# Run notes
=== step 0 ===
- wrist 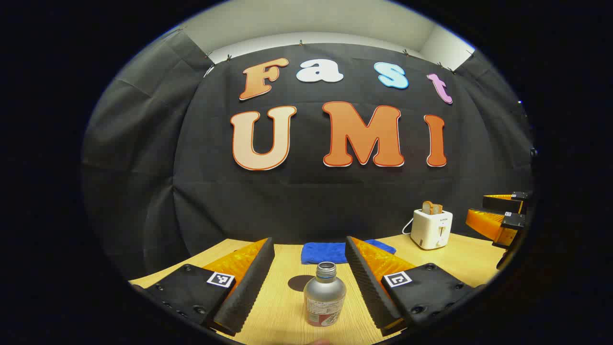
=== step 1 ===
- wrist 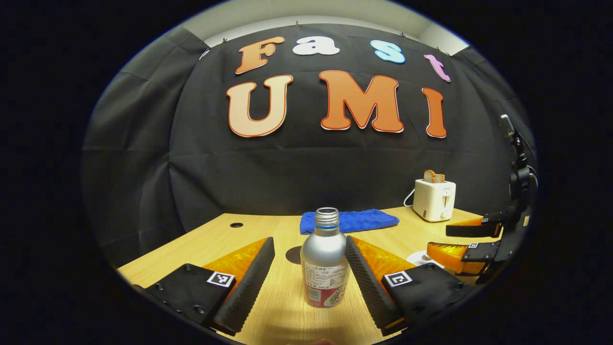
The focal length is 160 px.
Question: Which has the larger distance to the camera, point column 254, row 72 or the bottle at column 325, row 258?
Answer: Looks like point column 254, row 72.

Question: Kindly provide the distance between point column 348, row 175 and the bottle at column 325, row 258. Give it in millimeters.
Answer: Straight line: 484 mm.

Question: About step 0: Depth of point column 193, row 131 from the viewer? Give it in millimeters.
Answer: Approximately 590 mm.

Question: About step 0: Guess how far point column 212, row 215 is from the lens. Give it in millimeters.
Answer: That's 586 mm.

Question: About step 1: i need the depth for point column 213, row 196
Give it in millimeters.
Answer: Depth: 590 mm.

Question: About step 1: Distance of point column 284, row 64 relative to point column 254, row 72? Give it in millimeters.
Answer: I'd say 141 mm.

